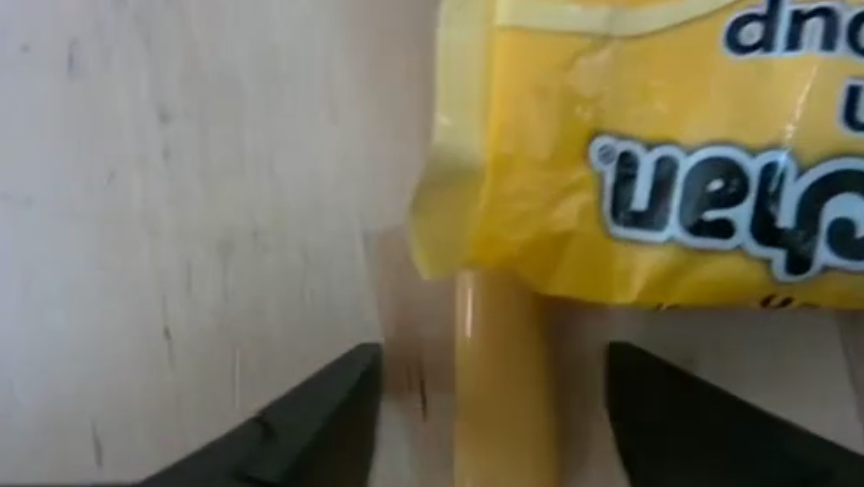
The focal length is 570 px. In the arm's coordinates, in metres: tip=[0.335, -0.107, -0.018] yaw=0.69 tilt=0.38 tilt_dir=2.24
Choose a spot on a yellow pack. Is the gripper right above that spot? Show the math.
Yellow pack: at (719, 130)
Going straight down, the gripper lands at: (498, 364)
Gap right in the picture ≈ 0.027 m
Gap up in the picture ≈ 0.036 m
Picture right, in the arm's axes = (cos(yaw), sin(yaw)) = (cos(0.69), sin(0.69)) = (0.771, 0.637)
Picture up, in the arm's axes = (-sin(yaw), cos(yaw)) = (-0.637, 0.771)
Move = gap right * picture right + gap up * picture up = 0.027 * (0.771, 0.637) + 0.036 * (-0.637, 0.771) = (-0.002, 0.045) m
Goal = tip + move = (0.335, -0.107) + (-0.002, 0.045) = (0.333, -0.062) m
Length of the move = sqrt((-0.002)^2 + 0.045^2) = 0.045 m
Lined up (within 0.02 m)? 0.045 >= 0.02, so no
